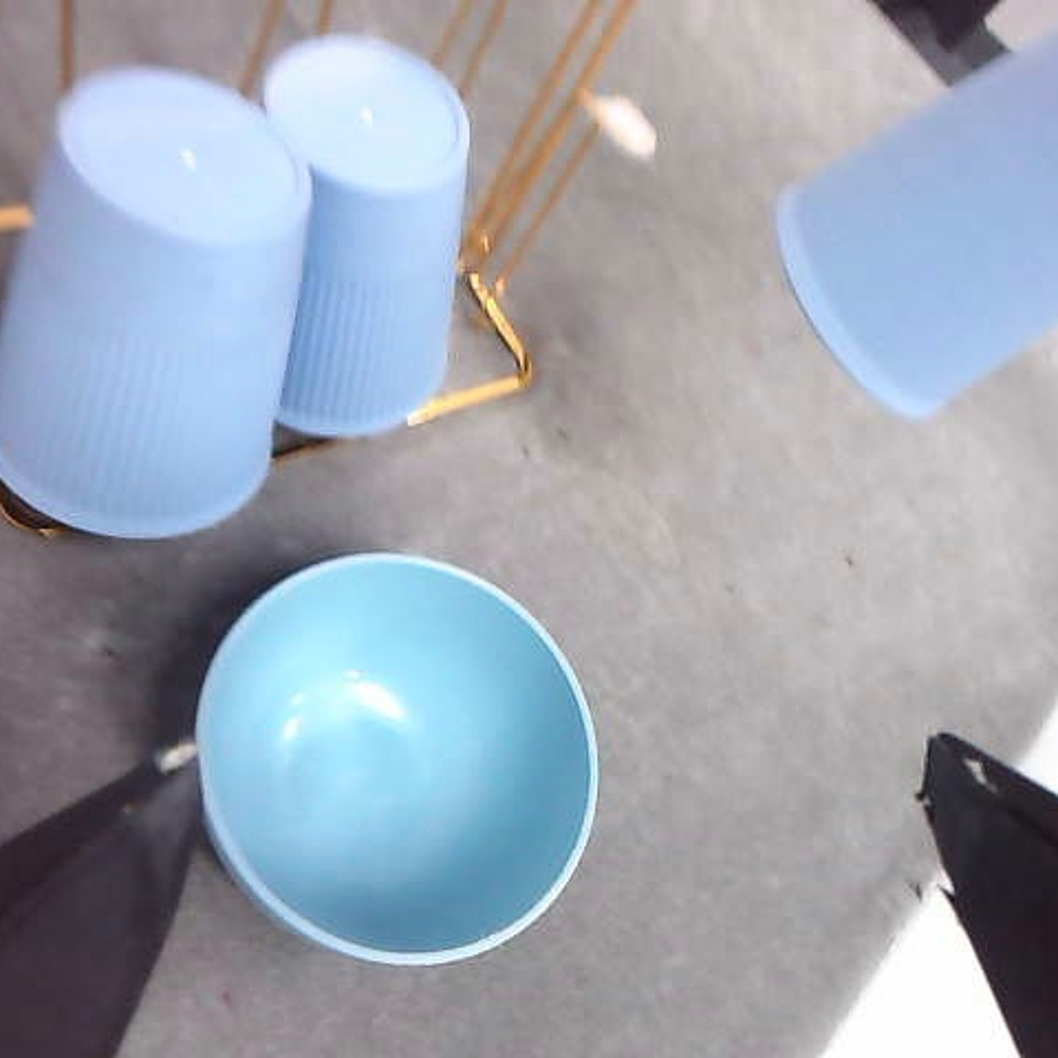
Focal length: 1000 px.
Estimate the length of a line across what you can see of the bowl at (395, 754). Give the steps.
Physical size ≈ 12.0 cm
Opposite edges: (396, 554), (396, 964)
Apparent size = 964 − 554 = 410 px
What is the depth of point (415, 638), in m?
0.338
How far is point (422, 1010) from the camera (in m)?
0.310
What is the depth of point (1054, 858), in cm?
9.3
